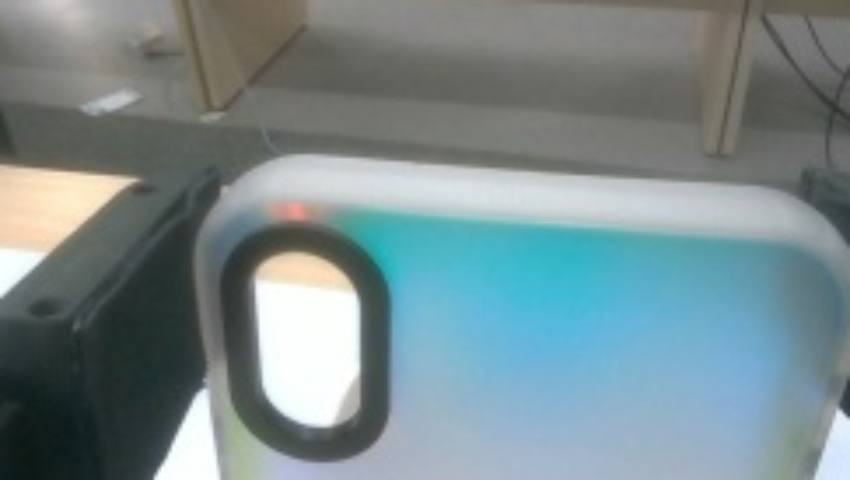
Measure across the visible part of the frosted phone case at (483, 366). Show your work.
Physical size ≈ 7.0 cm
Edge pixels: (211, 366), (848, 366)
Size in pixels = 848 - 211 = 637 px
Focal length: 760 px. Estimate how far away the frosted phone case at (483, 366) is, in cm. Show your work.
Distance = focal length · physical size / size in pixels = 760 · 7.0 / 637 = 8.4 cm
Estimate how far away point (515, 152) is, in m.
1.656
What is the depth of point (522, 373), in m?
0.083
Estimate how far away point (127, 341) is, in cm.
7.6
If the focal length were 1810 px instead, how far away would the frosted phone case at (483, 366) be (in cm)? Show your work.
Distance = focal length · physical size / size in pixels = 1810 · 7.0 / 637 = 19.9 cm
